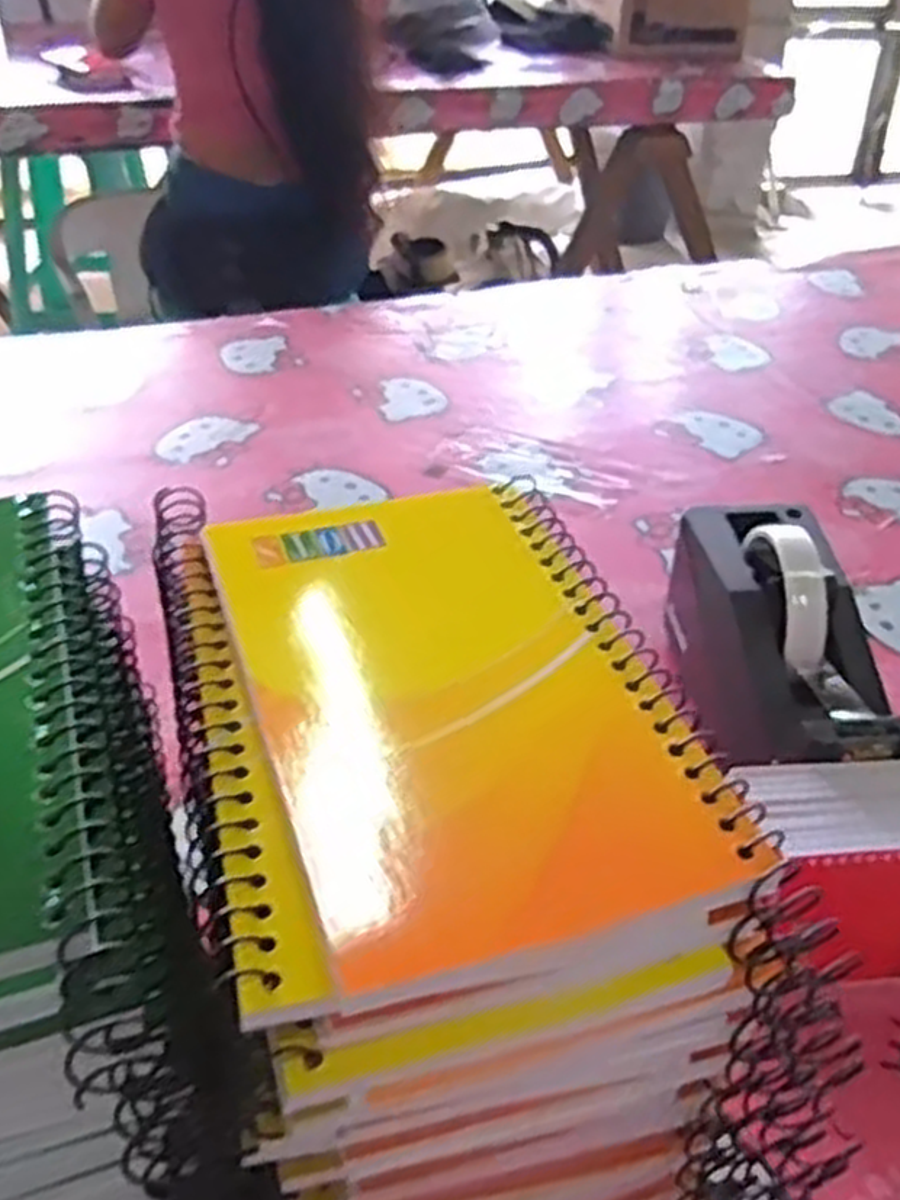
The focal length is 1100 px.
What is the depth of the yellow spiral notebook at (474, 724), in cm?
23.0
